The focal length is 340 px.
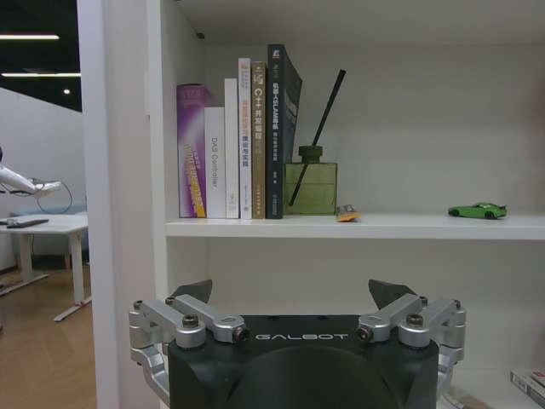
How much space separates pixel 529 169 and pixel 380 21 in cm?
42.7

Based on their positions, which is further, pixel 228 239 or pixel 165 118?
pixel 228 239

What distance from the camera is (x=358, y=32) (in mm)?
601

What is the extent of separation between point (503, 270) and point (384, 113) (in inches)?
16.24

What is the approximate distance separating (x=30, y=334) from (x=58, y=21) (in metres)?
4.551

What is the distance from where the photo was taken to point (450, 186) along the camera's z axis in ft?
2.239

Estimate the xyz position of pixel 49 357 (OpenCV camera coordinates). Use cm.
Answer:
(-144.0, 95.5, 213.8)

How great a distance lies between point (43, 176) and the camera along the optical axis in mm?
4107

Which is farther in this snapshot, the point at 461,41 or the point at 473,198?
the point at 473,198

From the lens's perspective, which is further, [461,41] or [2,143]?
[2,143]

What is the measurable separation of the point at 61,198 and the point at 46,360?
254.5 centimetres

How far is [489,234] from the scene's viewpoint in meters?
0.450

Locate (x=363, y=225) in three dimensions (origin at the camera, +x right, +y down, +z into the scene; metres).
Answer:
(0.123, 0.022, 0.460)

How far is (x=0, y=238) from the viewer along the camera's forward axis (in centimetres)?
373.5

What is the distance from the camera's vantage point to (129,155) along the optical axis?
714 mm

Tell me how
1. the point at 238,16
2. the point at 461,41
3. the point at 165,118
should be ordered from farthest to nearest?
the point at 461,41, the point at 238,16, the point at 165,118

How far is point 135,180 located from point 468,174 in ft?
2.282

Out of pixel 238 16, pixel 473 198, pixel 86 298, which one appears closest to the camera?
pixel 238 16

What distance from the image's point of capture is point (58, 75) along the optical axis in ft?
12.301

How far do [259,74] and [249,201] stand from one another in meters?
0.189

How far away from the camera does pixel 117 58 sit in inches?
27.32

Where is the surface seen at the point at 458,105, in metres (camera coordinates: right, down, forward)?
(0.370, -0.208, 0.666)

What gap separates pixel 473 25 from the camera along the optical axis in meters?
0.569
